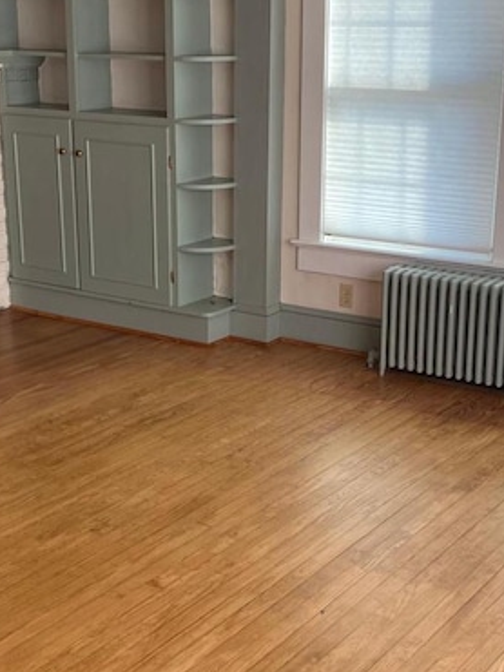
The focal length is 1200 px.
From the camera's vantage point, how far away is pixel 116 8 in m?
6.36

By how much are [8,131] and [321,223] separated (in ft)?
6.31

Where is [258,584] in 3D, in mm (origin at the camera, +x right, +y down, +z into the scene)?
(19, 773, 3717)

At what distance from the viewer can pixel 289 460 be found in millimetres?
4725

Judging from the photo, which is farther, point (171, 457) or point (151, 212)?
point (151, 212)

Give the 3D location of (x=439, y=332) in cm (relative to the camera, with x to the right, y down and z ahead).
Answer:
(86, -2, 554)

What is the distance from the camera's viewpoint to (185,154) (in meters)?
6.16

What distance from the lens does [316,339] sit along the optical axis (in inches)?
245

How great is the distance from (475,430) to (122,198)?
2.36m

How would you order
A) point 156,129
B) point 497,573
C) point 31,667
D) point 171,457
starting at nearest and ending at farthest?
point 31,667 → point 497,573 → point 171,457 → point 156,129

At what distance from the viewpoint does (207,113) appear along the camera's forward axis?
622 centimetres

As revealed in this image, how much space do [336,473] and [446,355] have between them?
1.19 metres

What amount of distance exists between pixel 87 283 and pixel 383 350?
1828 millimetres

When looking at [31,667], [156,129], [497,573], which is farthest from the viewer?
[156,129]

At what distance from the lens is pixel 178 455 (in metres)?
4.77

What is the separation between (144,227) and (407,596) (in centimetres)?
317

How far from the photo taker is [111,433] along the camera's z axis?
4996mm

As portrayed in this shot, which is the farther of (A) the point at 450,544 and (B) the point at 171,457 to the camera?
(B) the point at 171,457

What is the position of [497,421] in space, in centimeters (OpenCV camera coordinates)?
(106, 37, 520)

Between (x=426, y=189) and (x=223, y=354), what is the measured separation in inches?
52.0

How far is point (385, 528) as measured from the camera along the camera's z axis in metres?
4.13

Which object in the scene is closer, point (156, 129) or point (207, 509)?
point (207, 509)

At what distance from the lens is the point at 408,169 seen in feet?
18.8
